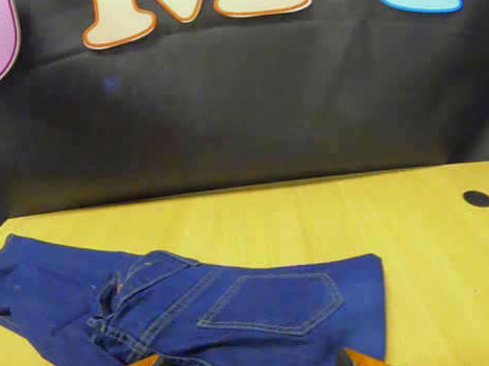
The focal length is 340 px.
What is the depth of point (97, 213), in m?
0.629
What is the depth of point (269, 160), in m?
0.582
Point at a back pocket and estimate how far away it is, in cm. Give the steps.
Position in the image: (282, 303)
Edge pixels: (215, 304), (341, 304)
Size in pixels = 341 - 215 = 126 px
True size ~ 12.6 cm
Depth = focal length * true size / size in pixels = 340 * 12.6 / 126 = 34.0 cm
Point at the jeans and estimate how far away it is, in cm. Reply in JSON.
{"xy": [249, 327], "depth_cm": 28.8}
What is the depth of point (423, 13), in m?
0.407
